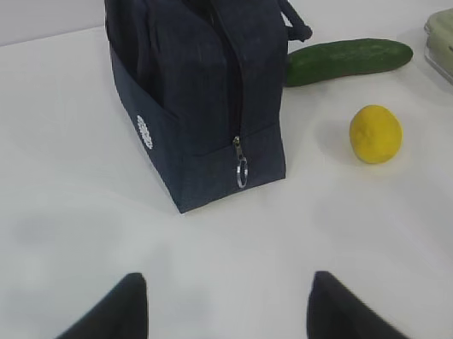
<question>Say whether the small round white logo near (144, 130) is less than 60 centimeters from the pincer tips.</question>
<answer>yes</answer>
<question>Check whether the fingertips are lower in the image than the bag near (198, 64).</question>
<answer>yes</answer>
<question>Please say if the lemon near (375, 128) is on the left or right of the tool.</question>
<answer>right</answer>
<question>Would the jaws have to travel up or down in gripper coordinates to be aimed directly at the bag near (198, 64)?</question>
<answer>up</answer>
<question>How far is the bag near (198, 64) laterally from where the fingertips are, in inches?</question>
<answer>left: 0.7 inches</answer>
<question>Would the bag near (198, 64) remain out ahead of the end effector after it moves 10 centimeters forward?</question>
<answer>yes</answer>
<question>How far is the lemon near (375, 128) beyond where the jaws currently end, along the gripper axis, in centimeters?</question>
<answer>about 32.3 centimeters</answer>
